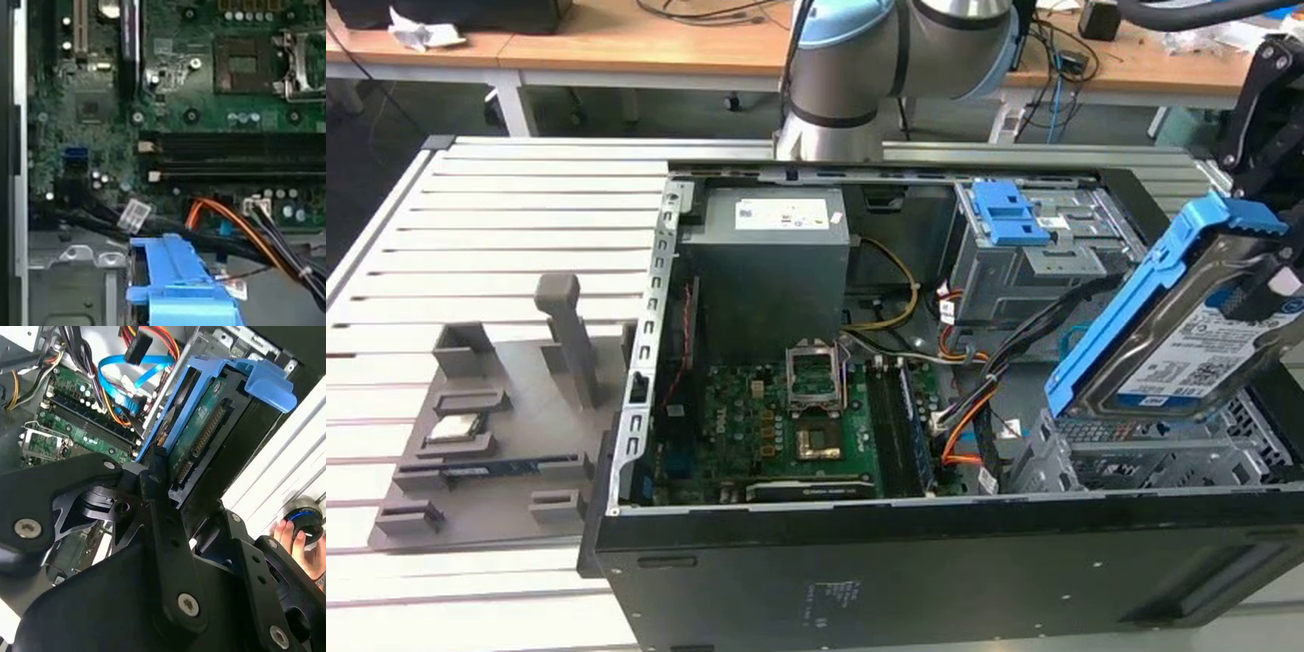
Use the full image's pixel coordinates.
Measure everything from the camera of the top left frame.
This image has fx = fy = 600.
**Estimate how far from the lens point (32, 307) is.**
It's about 41.2 cm away.

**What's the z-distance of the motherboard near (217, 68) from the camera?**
43.2 cm or so.

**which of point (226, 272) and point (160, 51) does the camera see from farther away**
Point (160, 51) is further.

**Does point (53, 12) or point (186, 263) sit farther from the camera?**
Point (53, 12) is deeper.

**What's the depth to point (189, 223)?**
37.7 cm from the camera.

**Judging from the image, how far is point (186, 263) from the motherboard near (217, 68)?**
It's about 30.1 cm.

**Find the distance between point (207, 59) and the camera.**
It's roughly 43.5 cm from the lens.

